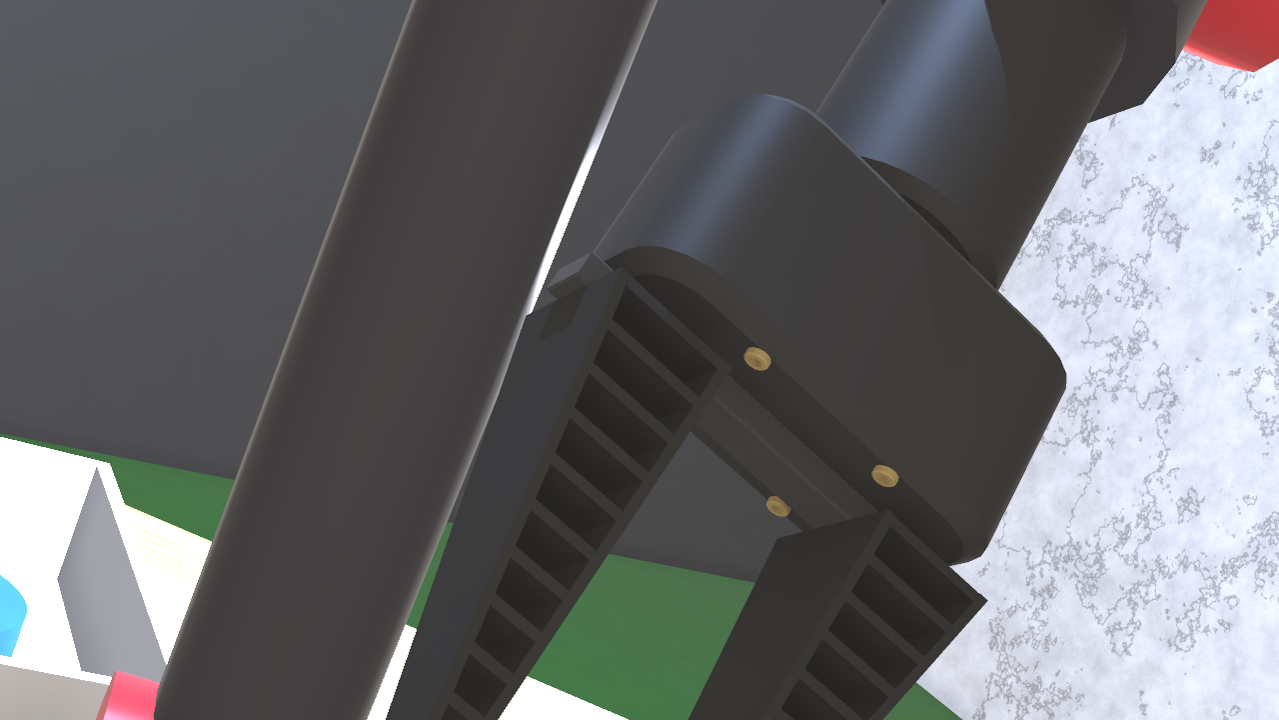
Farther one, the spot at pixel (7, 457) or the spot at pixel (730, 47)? The spot at pixel (730, 47) is farther.
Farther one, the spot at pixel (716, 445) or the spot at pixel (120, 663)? The spot at pixel (120, 663) is farther.
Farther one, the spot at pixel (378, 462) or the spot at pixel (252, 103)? The spot at pixel (252, 103) is farther.
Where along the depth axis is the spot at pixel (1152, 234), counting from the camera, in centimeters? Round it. Depth: 390 cm.
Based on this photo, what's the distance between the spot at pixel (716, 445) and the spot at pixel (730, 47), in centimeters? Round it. Approximately 358 cm.
